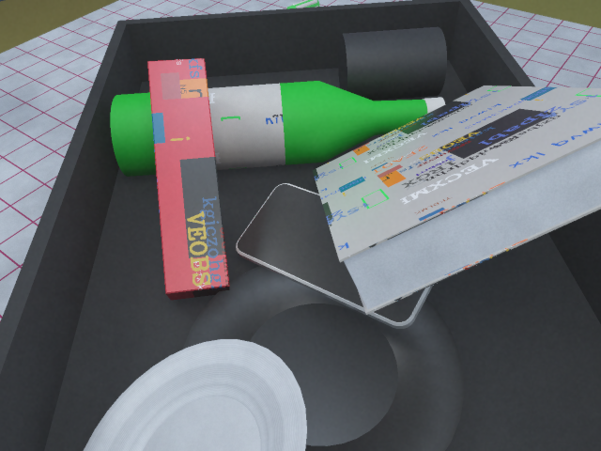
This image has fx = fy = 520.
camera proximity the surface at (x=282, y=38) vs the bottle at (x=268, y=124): bottle at (x=268, y=124)
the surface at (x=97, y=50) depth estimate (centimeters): 70
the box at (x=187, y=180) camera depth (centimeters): 38
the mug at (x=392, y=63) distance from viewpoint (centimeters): 51
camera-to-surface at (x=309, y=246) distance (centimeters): 39
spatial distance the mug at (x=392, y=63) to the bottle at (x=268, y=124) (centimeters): 15
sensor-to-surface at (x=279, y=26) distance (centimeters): 59
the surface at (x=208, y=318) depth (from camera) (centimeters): 37
